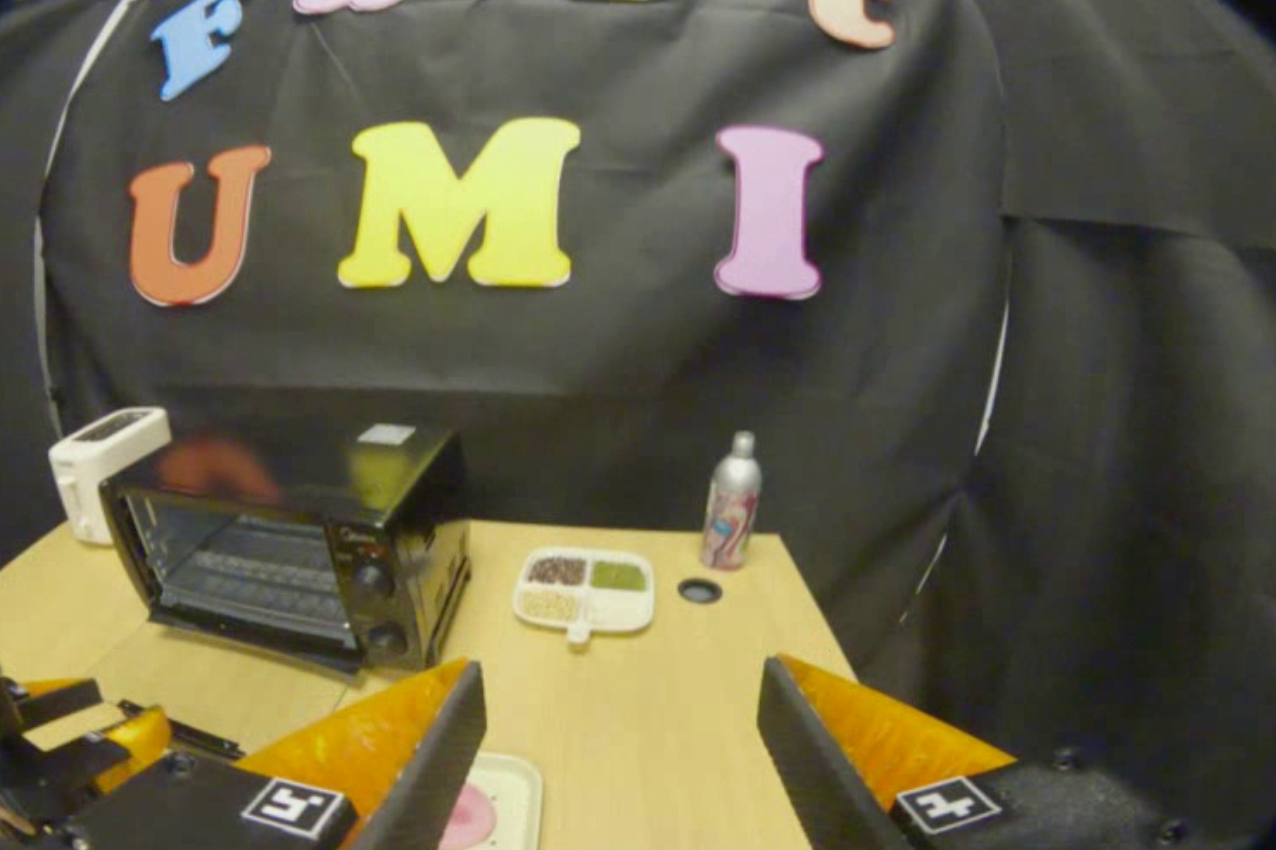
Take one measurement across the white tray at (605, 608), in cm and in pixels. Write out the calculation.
Real span: about 16.5 cm
Opposite edges: (511, 596), (653, 596)
Span in pixels = 653 - 511 = 142 px
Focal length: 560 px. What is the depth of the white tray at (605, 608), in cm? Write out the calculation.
Depth = focal length * real span / span in pixels = 560 * 16.5 / 142 = 65.1 cm
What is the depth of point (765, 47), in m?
0.640
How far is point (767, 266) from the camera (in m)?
0.766
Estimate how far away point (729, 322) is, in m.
0.796
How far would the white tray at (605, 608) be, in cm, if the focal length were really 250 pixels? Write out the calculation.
Depth = focal length * real span / span in pixels = 250 * 16.5 / 142 = 29.0 cm
